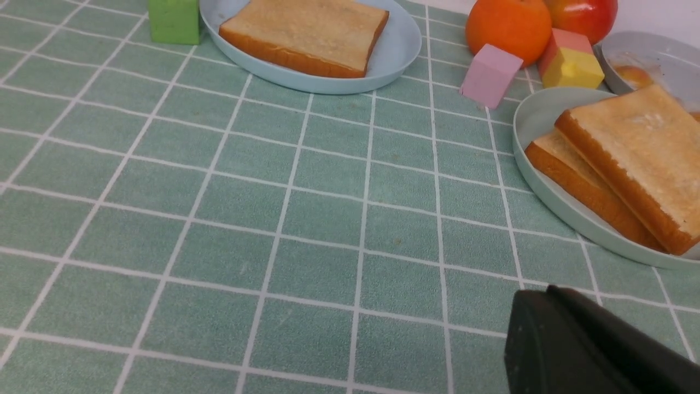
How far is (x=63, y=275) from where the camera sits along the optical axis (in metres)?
0.245

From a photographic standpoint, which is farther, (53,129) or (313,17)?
(313,17)

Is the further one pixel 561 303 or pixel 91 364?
pixel 91 364

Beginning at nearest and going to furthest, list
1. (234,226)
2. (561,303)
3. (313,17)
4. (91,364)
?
(561,303), (91,364), (234,226), (313,17)

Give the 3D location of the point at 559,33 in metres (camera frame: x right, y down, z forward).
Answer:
(0.190, -0.157, 0.459)

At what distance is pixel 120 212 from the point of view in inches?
11.04

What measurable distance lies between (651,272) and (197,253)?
293mm

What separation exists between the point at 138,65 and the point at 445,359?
1.023ft

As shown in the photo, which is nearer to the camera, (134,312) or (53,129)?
(134,312)

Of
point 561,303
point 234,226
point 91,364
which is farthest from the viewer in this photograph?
point 234,226

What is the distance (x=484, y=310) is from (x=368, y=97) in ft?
0.692

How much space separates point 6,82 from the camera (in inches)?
13.39

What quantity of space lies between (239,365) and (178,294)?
0.166 feet

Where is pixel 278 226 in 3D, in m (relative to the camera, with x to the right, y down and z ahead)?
(-0.046, 0.014, 0.297)

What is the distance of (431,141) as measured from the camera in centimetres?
39.2

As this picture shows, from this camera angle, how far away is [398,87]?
0.437 meters

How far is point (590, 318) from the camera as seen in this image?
101 mm

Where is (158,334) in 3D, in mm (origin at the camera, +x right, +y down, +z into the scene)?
(-92, 62, 233)

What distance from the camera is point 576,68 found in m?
0.427

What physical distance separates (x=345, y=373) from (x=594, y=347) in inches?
6.42

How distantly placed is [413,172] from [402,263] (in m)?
0.090

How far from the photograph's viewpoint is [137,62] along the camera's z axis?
38.7 cm

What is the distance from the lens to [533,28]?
44.0 centimetres
